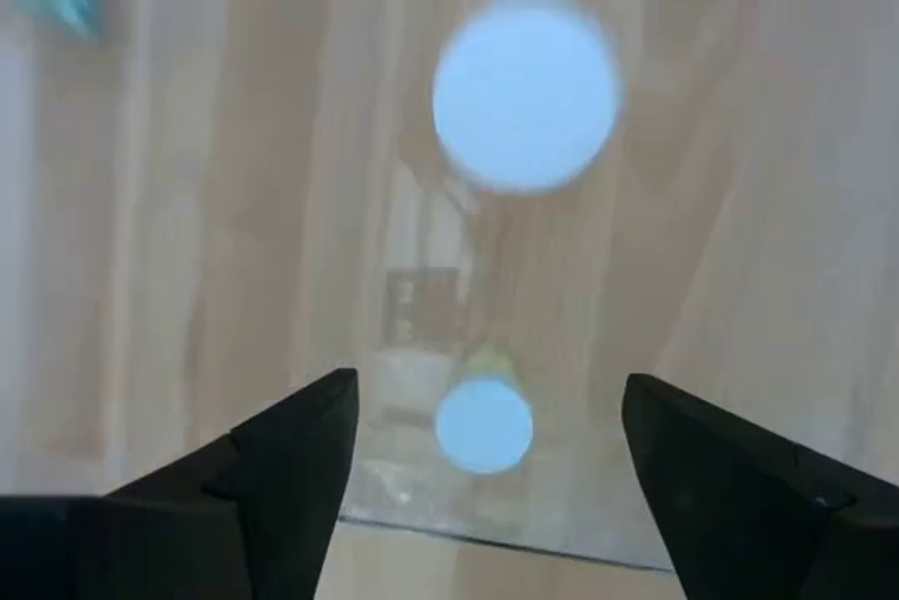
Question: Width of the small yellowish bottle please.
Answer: 1.0 in

